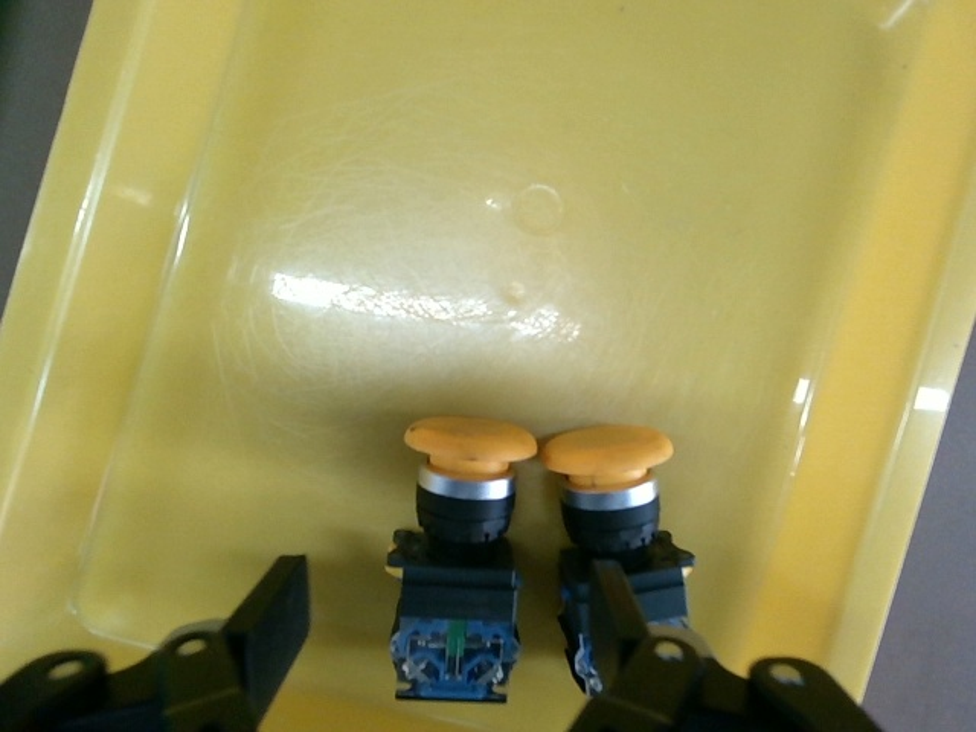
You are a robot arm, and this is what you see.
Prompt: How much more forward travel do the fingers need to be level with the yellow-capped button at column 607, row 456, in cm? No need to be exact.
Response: ~1cm

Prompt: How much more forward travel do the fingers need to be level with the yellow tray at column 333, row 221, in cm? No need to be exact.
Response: ~4cm

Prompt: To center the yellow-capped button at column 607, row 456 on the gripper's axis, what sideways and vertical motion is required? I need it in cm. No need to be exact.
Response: right: 4cm / up: 3cm

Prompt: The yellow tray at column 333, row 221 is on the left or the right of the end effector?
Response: left

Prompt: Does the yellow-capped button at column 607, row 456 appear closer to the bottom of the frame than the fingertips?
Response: no

